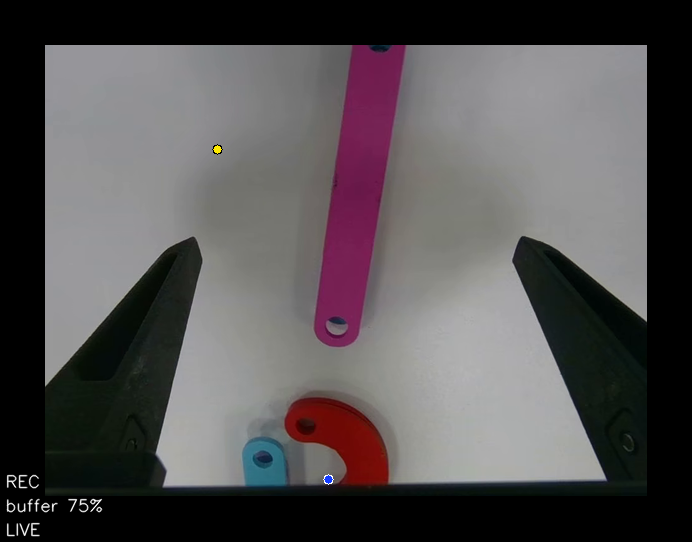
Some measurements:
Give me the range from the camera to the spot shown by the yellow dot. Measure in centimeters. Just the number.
17.2

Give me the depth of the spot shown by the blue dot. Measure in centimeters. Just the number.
20.0

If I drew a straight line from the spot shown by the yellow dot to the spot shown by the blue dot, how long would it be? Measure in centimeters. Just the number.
16.5

